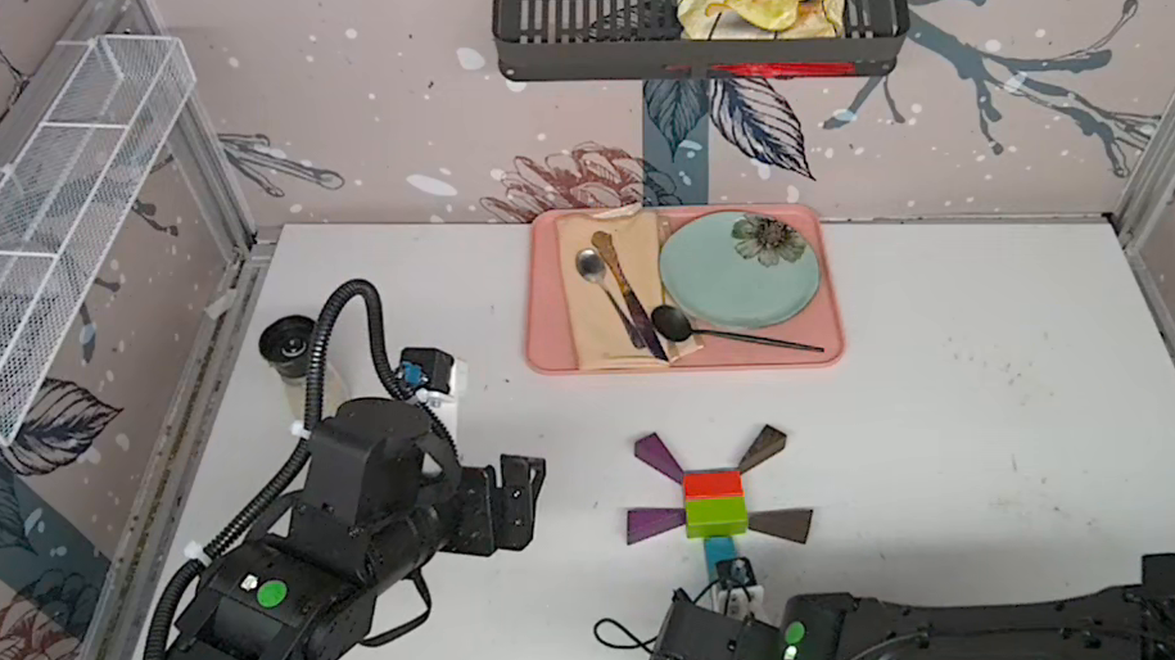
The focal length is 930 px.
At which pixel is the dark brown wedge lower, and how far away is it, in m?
(769, 441), 0.992 m
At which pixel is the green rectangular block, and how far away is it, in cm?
(710, 515), 94.4 cm
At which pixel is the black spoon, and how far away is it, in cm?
(668, 321), 111.5 cm
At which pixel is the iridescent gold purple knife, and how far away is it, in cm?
(601, 236), 121.0 cm
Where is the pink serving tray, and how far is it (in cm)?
(816, 334), 111.9 cm
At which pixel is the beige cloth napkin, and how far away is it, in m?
(613, 260), 1.186 m
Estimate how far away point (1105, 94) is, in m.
1.124
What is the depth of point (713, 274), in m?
1.163
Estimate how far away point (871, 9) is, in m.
0.954
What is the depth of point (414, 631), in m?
0.630
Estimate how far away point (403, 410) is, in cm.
58.7
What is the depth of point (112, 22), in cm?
94.3
